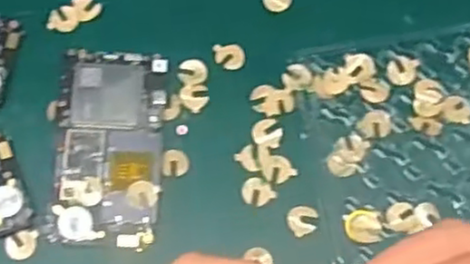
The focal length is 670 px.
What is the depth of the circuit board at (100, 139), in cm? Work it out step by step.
Edge pixels: (114, 54), (102, 242)
Physical size ≈ 11.6 cm
Size in pixels = √((114 − 102)² + (242 − 54)²) = 188 px
Depth = focal length × physical size ÷ size in pixels = 670 × 11.6 ÷ 188 = 41.3 cm
